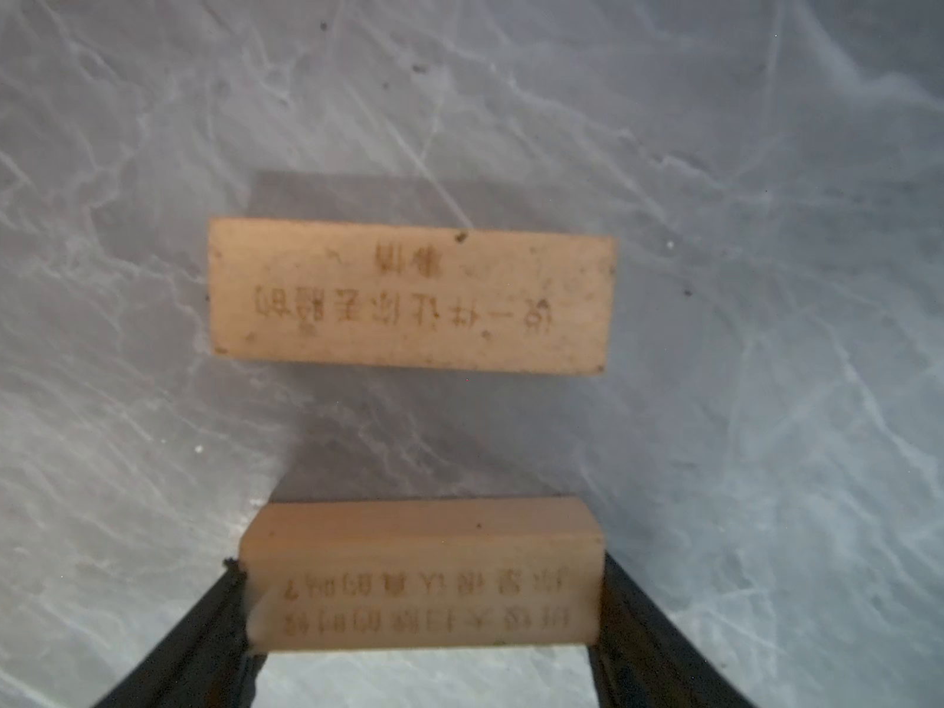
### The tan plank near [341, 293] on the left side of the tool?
yes

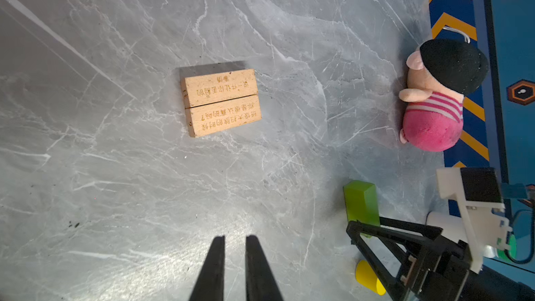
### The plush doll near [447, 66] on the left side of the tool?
no

